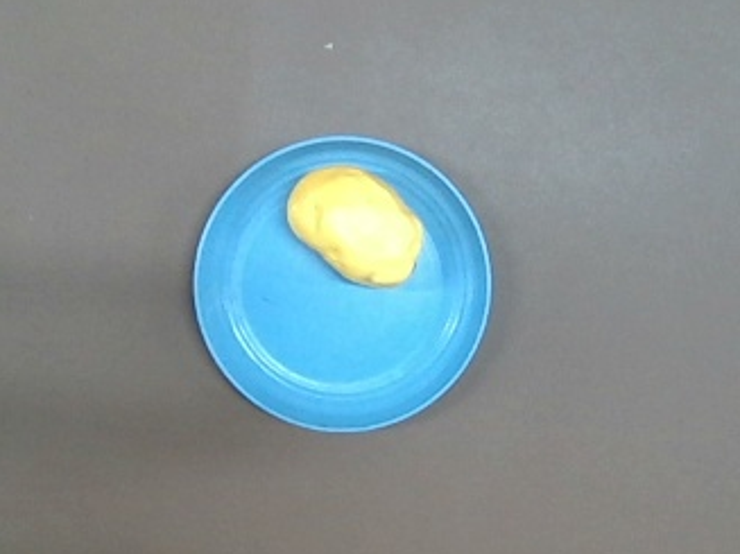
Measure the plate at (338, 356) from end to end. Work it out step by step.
True size ≈ 19.7 cm
Endpoints: (342, 136), (342, 430)
Size in pixels = 430 - 136 = 294 px
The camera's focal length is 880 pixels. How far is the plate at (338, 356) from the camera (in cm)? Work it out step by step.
Depth = focal length · true size / size in pixels = 880 · 19.7 / 294 = 59.0 cm
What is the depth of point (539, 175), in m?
0.59
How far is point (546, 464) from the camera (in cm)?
62.8
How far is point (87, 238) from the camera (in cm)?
59.6
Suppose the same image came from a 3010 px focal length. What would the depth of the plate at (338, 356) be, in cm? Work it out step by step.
Depth = focal length · true size / size in pixels = 3010 · 19.7 / 294 = 201.7 cm
